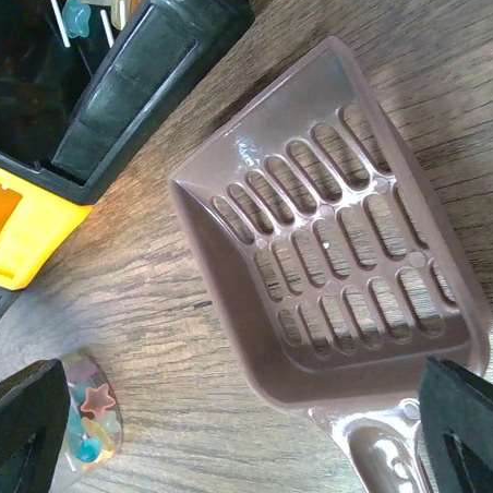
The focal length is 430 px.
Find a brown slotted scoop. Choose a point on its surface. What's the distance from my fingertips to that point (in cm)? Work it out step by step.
Where the fingertips would meet: pixel (242, 384), depth ≈ 9.5 cm
Brown slotted scoop: pixel (340, 279), depth ≈ 14.6 cm
Ahead = object depth − fingertip depth = 14.6 − 9.5 = 5.1 cm
Right of the fingertips ≈ 3.5 cm
Down from the fingertips ≈ -1.8 cm
Distance = √(ahead² + right² + down²) = √(5.1² + 3.5² + (-1.8)²) = 6.4 cm
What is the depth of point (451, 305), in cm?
12.5
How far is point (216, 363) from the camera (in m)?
0.204
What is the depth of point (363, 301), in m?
0.143
